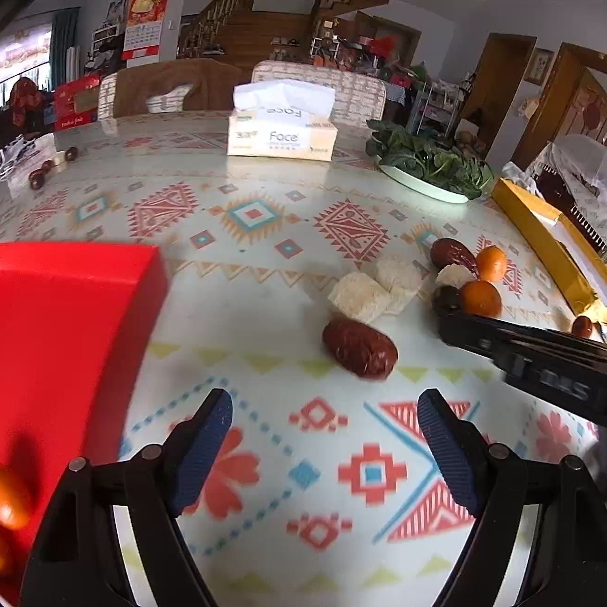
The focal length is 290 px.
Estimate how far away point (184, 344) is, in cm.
15.2
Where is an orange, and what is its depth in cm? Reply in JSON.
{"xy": [480, 298], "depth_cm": 19.3}
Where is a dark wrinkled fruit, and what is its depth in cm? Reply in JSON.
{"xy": [361, 349], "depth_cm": 15.0}
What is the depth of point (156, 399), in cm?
12.8
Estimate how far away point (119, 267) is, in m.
0.153
